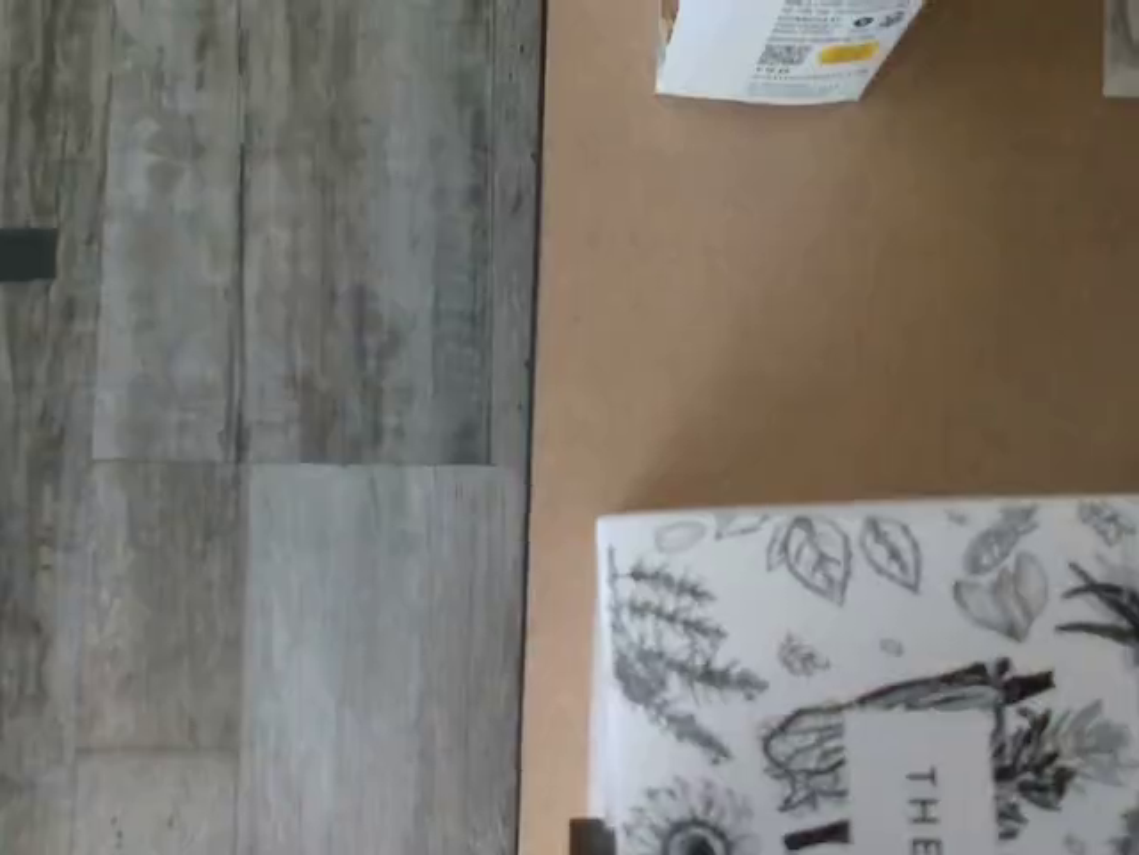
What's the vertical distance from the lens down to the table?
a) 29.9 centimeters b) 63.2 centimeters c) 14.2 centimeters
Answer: a
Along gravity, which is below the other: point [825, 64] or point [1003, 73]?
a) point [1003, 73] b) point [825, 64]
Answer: a
